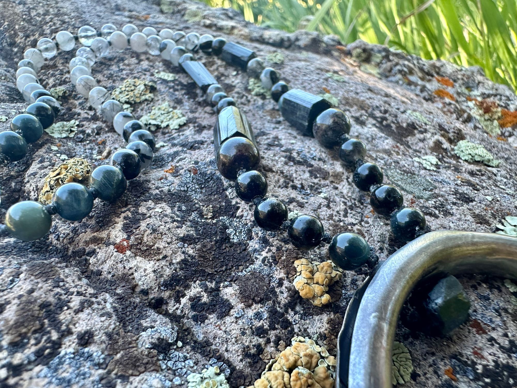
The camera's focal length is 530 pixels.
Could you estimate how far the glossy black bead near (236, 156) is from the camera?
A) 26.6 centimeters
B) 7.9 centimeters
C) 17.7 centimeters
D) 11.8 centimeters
D
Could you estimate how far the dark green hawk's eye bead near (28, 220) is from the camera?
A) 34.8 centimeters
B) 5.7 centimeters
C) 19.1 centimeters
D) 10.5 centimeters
D
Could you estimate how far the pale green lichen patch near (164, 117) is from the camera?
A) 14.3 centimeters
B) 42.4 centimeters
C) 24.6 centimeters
A
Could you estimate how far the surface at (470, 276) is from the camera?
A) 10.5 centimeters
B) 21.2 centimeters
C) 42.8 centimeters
A
